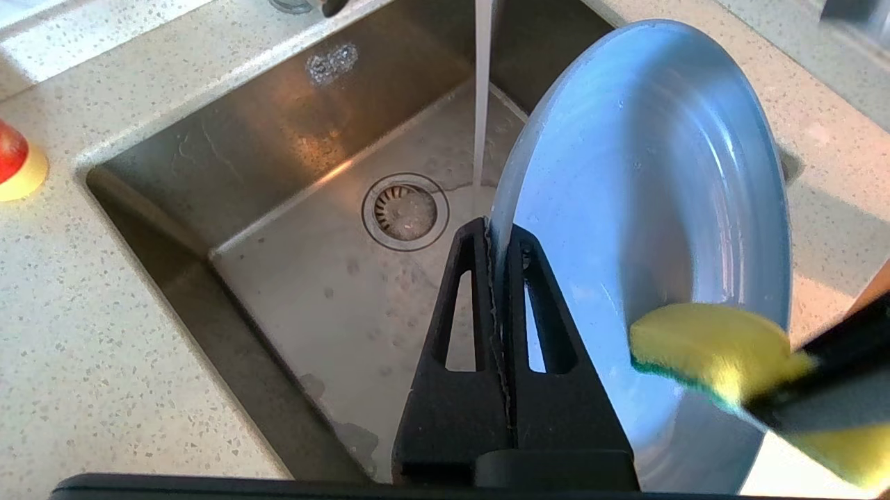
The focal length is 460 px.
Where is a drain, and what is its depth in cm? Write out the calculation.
Pixel: (406, 202)
Opposite edges: (362, 212), (448, 212)
Size in pixels = 448 − 362 = 86 px
Real size ≈ 11.5 cm
Distance = focal length × real size / size in pixels = 460 × 11.5 / 86 = 61.5 cm
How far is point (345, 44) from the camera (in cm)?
47.3
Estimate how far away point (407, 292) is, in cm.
57.6
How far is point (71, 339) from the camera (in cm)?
31.8
